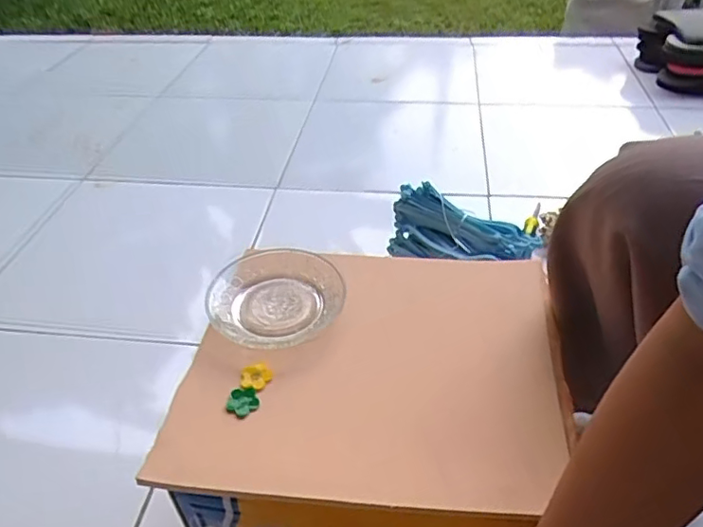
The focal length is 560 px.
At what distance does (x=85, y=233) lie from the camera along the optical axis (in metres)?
1.159

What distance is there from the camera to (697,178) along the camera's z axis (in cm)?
33.0

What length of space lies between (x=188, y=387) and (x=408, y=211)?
1.600 feet

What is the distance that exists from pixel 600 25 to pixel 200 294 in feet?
4.363

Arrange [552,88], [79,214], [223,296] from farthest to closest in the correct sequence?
[552,88]
[79,214]
[223,296]

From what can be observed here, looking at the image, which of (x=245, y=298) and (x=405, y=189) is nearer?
(x=245, y=298)

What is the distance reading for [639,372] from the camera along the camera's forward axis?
276 millimetres

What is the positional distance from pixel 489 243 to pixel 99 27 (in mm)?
2230

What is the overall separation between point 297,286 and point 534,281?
205mm

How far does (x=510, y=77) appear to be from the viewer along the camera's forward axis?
1.482 m

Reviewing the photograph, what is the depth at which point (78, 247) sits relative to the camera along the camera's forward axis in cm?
118.6

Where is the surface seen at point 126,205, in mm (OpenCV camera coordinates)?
(-451, -117, 1129)

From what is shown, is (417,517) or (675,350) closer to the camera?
(675,350)

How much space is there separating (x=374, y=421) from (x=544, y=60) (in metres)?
1.414

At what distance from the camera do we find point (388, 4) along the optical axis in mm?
2305

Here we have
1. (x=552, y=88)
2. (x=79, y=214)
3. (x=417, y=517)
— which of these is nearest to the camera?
(x=417, y=517)

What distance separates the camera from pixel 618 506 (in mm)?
277

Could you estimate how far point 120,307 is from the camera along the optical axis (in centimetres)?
136.4

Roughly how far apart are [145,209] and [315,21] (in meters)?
1.497

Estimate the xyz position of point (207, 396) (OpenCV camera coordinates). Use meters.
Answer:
(-0.105, 0.097, 0.412)

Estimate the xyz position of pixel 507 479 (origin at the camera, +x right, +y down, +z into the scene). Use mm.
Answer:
(100, 138, 362)

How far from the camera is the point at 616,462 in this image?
0.897 ft

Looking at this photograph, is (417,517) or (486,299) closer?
(417,517)
